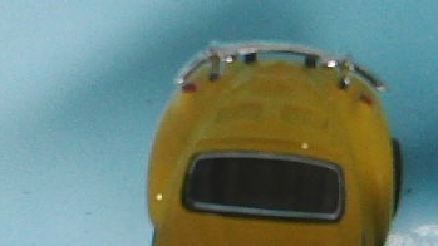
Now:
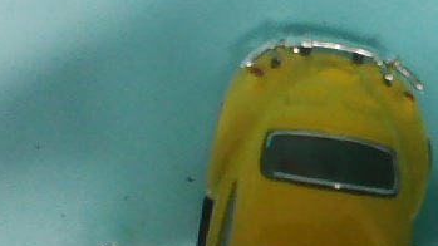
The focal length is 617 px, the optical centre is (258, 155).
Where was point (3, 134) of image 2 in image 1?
[121, 92]
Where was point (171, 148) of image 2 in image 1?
hidden
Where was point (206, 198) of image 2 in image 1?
moved
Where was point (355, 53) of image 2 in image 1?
moved
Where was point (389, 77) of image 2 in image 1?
moved
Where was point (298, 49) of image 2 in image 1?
moved
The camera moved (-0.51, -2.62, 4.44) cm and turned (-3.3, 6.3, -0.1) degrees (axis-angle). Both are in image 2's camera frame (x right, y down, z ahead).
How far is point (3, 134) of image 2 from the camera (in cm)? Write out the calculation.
Match in image 1: (121, 92)
Lens distortion: small
Without the rotation = (121, 92) rotated by (3.3, -6.3, 0.1) degrees = (46, 53)
Parallax in y = 53 - 134 = -81 px
Pixels from centre = 53 - 155 = -102 px
Depth = (focal length × move down - pixels from centre × move ahead) / parallax = (617 × (-2.62) - (-102) × 4.44) / (-81) = (-1616.54 - (-452.88)) / (-81) = -1163.66 / (-81) = 14.4 cm
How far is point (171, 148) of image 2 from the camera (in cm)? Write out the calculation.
Match in image 1: hidden, so can't triangulate
Depth ≈ 14.4 cm
